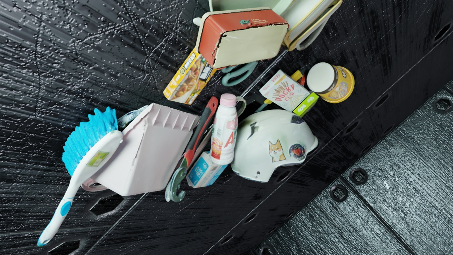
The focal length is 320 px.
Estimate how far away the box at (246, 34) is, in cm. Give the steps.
Edges: (196, 40), (286, 32)
Real size parallel to the image plane ≈ 17.2 cm
Apparent size = √((286 − 196)² + (40 − 32)²) = 90 px
Depth = focal length × real size / apparent size = 320 × 17.2 / 90 = 61.2 cm
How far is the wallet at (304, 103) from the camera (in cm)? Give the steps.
Edges: (296, 114), (316, 94)
Real size parallel to the image plane ≈ 10.0 cm
Apparent size = √((316 − 296)² + (114 − 94)²) = 28 px
Depth = focal length × real size / apparent size = 320 × 10.0 / 28 = 114.3 cm
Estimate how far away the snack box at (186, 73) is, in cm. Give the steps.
Edges: (201, 55), (168, 100)
Real size parallel to the image plane ≈ 11.9 cm
Apparent size = √((201 − 168)² + (100 − 55)²) = 56 px
Depth = focal length × real size / apparent size = 320 × 11.9 / 56 = 68.0 cm
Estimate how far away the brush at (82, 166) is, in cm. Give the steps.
Edges: (119, 130), (37, 243)
Real size parallel to the image plane ≈ 27.8 cm
Apparent size = √((119 − 37)² + (243 − 130)²) = 140 px
Depth = focal length × real size / apparent size = 320 × 27.8 / 140 = 63.5 cm
